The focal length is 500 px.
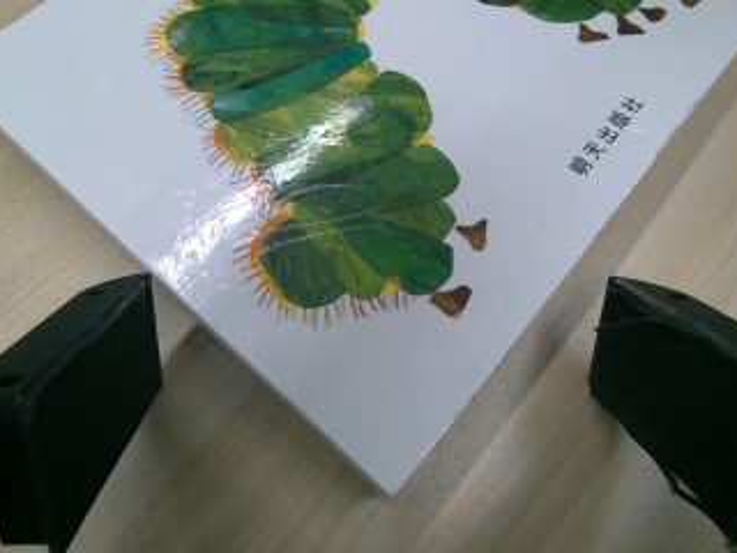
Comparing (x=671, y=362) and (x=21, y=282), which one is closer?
(x=671, y=362)

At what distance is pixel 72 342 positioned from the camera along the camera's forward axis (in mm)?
62

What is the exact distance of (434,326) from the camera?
0.09 meters

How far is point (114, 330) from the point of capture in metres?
0.07

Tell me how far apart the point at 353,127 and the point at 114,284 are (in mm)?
53

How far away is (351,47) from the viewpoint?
4.15 inches

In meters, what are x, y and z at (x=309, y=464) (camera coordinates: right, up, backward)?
(-0.011, -0.036, -0.095)

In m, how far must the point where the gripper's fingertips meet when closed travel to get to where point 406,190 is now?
0.03

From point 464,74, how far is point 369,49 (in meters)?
0.02

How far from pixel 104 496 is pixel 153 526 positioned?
1.1cm

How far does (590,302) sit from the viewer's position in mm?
112

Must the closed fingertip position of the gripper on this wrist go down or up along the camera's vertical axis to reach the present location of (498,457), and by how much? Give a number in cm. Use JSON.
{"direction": "down", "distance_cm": 2.7}

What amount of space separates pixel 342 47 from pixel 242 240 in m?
0.05

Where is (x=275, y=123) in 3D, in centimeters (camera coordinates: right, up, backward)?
(-1.8, 3.0, -9.7)

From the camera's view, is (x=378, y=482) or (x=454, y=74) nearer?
(x=378, y=482)

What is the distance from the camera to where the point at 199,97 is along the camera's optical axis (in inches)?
3.83

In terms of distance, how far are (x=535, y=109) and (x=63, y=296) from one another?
10.7 centimetres

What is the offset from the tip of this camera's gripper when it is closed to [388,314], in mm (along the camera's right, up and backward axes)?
(2, 1, 28)

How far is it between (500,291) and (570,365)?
30mm

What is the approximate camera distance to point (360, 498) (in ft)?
0.31

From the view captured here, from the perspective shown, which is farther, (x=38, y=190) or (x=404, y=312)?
(x=38, y=190)

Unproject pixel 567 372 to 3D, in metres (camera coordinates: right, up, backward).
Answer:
(0.041, -0.020, -0.106)

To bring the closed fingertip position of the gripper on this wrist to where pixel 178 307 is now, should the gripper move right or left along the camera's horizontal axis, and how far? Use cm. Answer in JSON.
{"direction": "left", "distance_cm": 4.2}

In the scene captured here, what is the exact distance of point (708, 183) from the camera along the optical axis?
126 mm

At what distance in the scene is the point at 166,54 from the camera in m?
0.10
